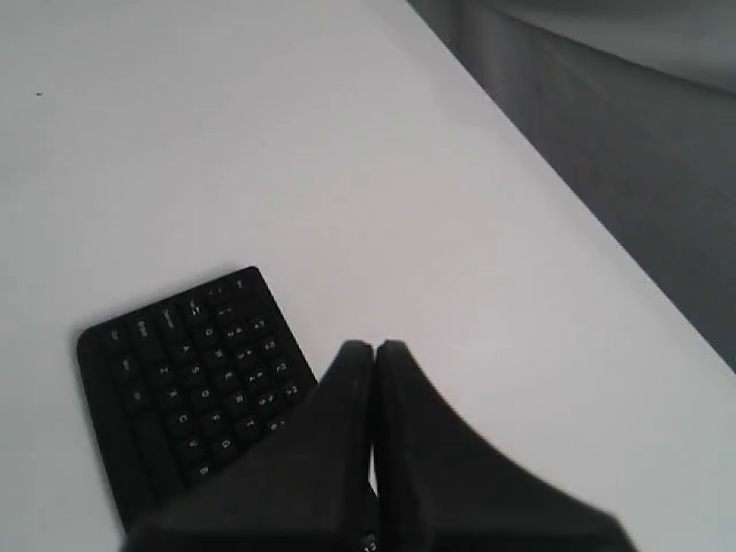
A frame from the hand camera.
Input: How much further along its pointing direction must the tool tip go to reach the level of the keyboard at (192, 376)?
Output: 24.9 centimetres
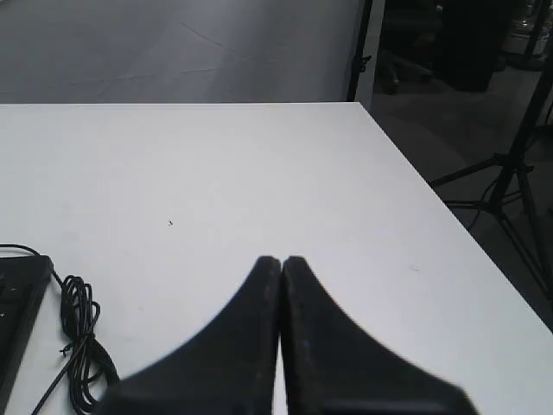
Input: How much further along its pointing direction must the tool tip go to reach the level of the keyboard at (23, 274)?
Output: 19.9 centimetres
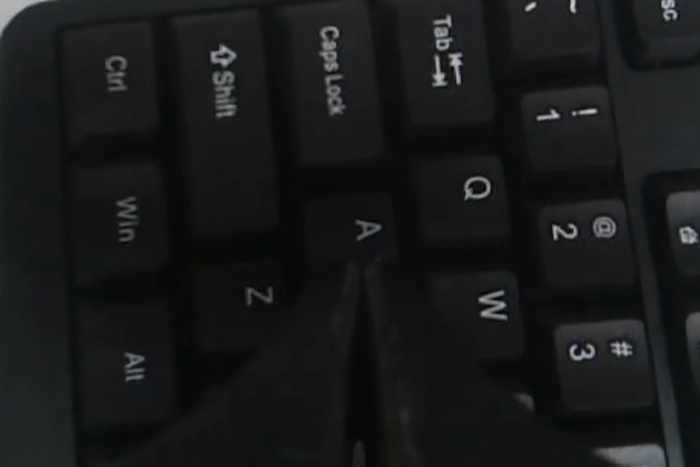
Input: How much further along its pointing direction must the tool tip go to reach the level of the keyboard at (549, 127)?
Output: 1.9 centimetres
